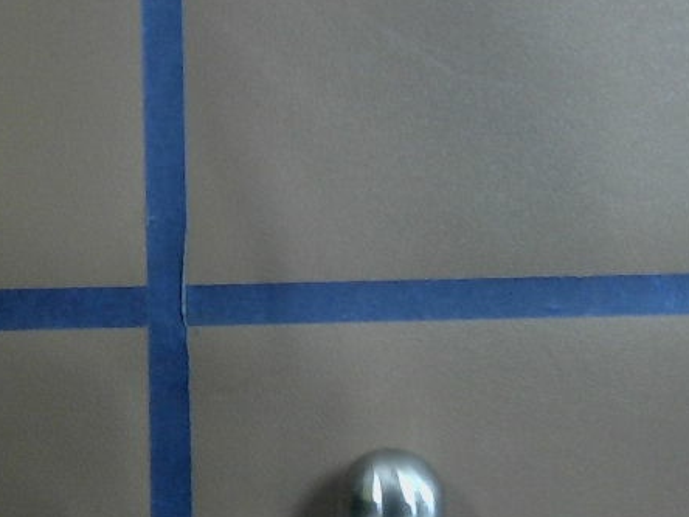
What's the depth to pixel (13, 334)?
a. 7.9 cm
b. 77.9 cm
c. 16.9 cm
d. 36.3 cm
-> c
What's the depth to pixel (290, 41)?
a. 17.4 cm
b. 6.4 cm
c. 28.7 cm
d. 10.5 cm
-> a
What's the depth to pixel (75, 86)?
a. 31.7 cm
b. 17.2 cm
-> b
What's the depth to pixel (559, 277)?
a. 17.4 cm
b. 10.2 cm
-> a
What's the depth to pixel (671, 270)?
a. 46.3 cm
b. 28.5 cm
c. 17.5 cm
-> c
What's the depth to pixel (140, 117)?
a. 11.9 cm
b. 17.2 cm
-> b
